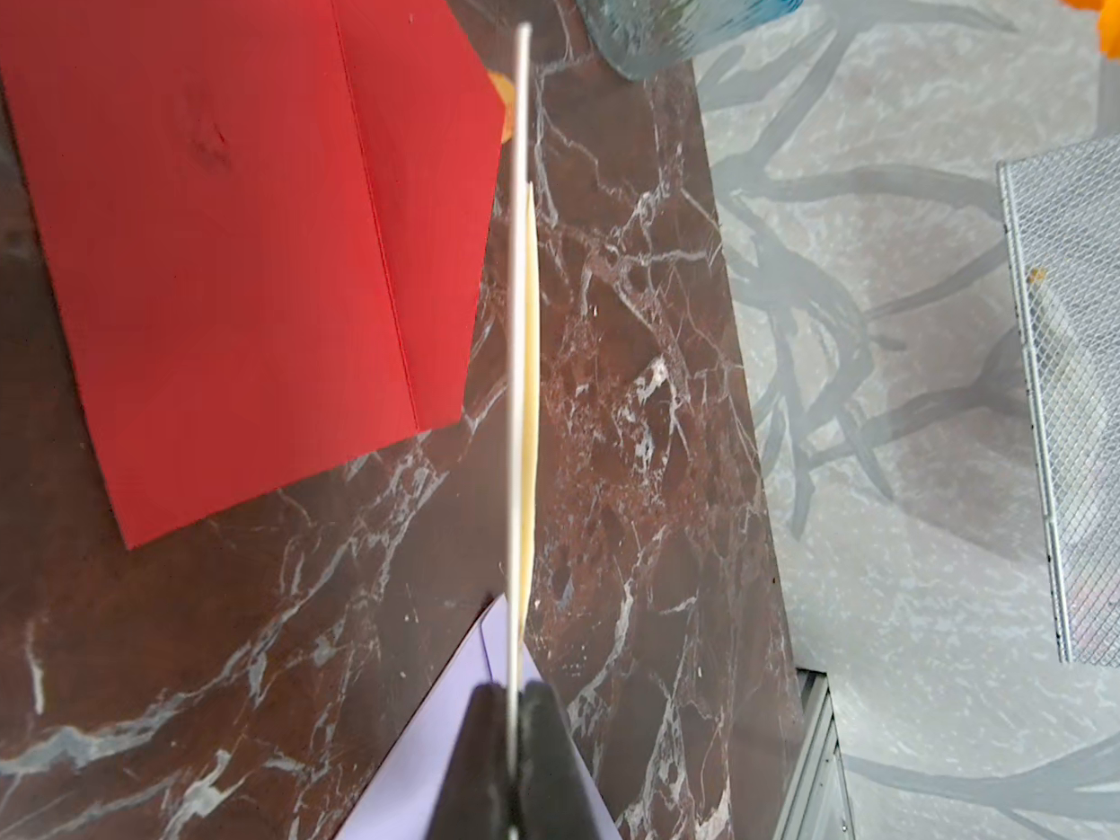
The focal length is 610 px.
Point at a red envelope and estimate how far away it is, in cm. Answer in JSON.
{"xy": [251, 95], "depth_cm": 20.1}
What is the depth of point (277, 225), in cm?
20.4
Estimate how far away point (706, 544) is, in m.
0.46
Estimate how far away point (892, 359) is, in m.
0.57
